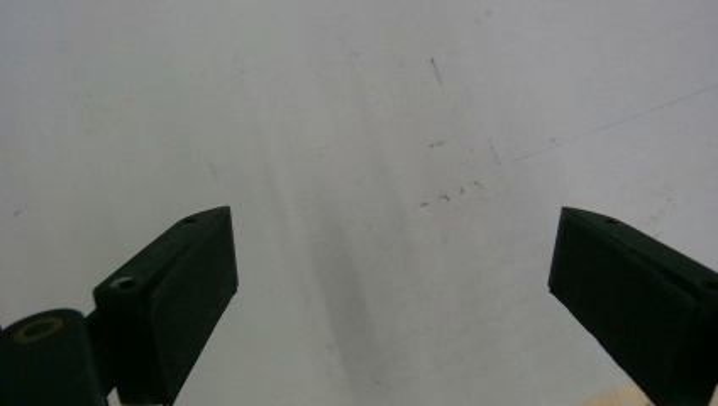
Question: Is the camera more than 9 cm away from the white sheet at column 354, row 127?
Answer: Yes

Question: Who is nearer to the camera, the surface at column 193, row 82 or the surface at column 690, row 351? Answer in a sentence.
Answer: The surface at column 690, row 351 is closer to the camera.

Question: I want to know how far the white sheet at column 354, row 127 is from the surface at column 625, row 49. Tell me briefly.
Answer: Around 15.6 cm.

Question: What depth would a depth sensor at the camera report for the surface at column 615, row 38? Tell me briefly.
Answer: About 20.1 cm from the camera.

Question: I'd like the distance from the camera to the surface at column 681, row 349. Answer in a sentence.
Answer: I'd say 6.3 cm.

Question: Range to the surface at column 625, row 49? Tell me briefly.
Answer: Depth: 20.1 cm.

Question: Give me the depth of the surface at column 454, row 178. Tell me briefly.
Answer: Depth: 18.8 cm.

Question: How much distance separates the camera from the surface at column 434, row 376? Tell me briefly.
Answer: Approximately 17.6 cm.

